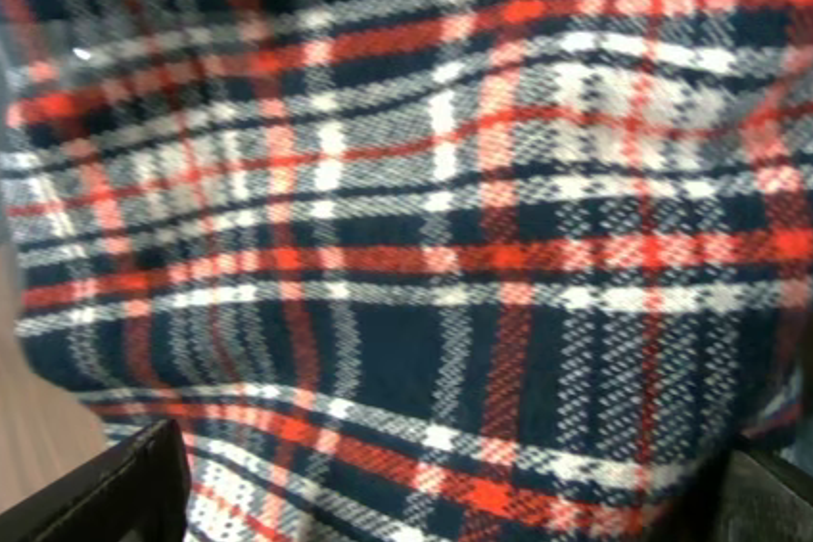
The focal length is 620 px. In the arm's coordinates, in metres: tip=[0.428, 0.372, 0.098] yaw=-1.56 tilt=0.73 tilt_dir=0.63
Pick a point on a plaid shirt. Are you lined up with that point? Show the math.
Plaid shirt: pixel (441, 171)
Going straight down, the gripper lands at: (451, 453)
Gap right in the picture: about -0.001 m
Gap up in the picture: about 0.043 m
Picture right, in the arm's axes = (cos(yaw), sin(yaw)) = (cos(-1.56), sin(-1.56)) = (0.011, -1.000)
Picture up, in the arm's axes = (-sin(yaw), cos(yaw)) = (1.000, 0.011)
Move = gap right * picture right + gap up * picture up = -0.001 * (0.011, -1.000) + 0.043 * (1.000, 0.011) = (0.043, 0.001) m
New position = tip + move = (0.428, 0.372) + (0.043, 0.001) = (0.471, 0.373) m
Length of the move = sqrt(0.043^2 + 0.001^2) = 0.043 m
Lined up (within 0.02 m)? 0.043 >= 0.02, so no
